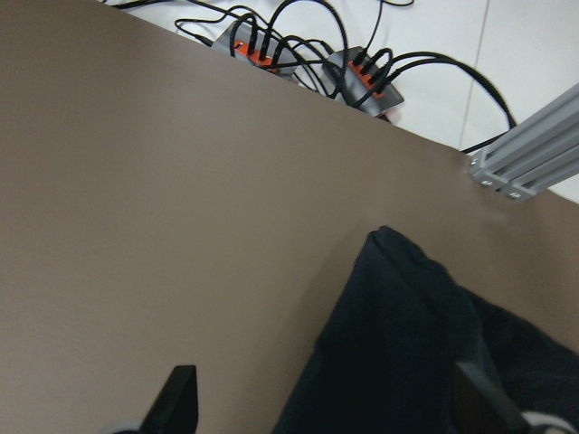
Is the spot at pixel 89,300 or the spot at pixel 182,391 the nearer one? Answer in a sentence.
The nearer to the camera, of the spot at pixel 89,300 and the spot at pixel 182,391, is the spot at pixel 182,391.
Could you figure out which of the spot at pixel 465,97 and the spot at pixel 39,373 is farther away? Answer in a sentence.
Ranking the spot at pixel 465,97 and the spot at pixel 39,373 by depth, the farther comes out as the spot at pixel 465,97.
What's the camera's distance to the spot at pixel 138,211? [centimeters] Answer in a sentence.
The camera depth at the spot at pixel 138,211 is 35.4 cm.
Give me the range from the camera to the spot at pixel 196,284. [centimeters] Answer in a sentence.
From the lens, the spot at pixel 196,284 is about 34.2 cm away.
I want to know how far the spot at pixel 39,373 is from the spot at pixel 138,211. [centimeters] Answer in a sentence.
From the spot at pixel 39,373 to the spot at pixel 138,211 it is 13.9 cm.
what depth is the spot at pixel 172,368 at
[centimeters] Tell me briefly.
The spot at pixel 172,368 sits 31.0 cm from the camera.
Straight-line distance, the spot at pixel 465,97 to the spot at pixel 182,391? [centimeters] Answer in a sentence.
The direct distance between the spot at pixel 465,97 and the spot at pixel 182,391 works out to 59.1 cm.
